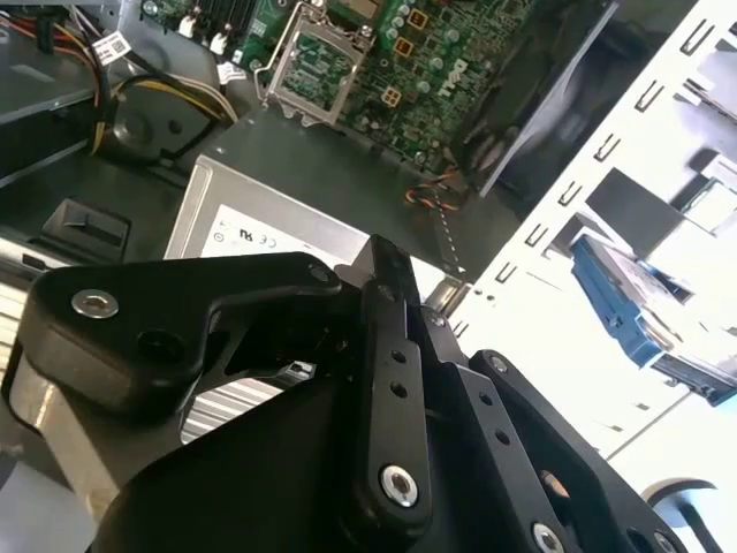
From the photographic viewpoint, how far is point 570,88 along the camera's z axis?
186 millimetres

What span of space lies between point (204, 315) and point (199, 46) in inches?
11.71

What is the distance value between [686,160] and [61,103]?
430 millimetres

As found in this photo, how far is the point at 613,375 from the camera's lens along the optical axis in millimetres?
476

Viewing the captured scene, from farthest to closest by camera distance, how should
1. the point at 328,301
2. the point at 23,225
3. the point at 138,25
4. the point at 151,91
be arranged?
the point at 151,91
the point at 138,25
the point at 23,225
the point at 328,301

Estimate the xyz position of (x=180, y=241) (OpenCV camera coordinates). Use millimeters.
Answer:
(-92, -17, 222)

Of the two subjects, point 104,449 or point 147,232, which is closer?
point 104,449

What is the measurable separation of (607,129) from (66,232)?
0.25m

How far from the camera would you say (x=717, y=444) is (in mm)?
1742

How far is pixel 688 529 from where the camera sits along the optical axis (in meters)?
2.04

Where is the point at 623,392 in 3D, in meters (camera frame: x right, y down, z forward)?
(0.277, 0.126, 0.489)

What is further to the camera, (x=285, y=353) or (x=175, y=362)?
(x=285, y=353)

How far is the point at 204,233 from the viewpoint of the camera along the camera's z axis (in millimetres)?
219

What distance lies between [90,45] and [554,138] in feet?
0.90

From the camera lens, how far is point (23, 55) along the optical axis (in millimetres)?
271

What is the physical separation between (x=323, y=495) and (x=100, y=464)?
0.03 m

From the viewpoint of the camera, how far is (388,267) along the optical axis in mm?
133

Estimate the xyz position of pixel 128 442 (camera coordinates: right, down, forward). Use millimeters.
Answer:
(-34, 24, 65)

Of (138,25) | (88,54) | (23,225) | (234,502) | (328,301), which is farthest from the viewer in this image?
(138,25)

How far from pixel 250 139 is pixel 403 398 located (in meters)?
0.20

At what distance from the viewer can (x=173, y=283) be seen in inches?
3.30

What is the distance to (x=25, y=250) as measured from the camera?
214mm
